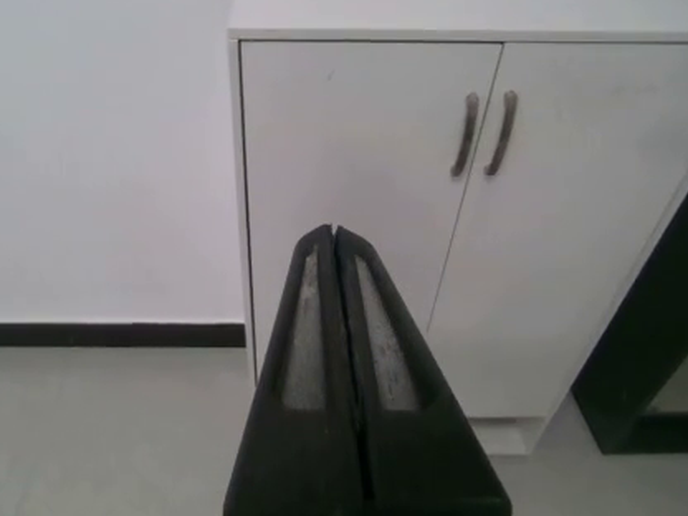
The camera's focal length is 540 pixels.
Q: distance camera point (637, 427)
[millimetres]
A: about 1085 mm
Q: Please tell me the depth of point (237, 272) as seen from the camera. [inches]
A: about 43 in
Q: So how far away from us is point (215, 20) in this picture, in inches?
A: about 31 in
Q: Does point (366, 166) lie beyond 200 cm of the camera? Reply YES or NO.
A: NO
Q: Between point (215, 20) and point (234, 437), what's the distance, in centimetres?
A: about 77 cm
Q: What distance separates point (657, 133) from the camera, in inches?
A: about 25 in
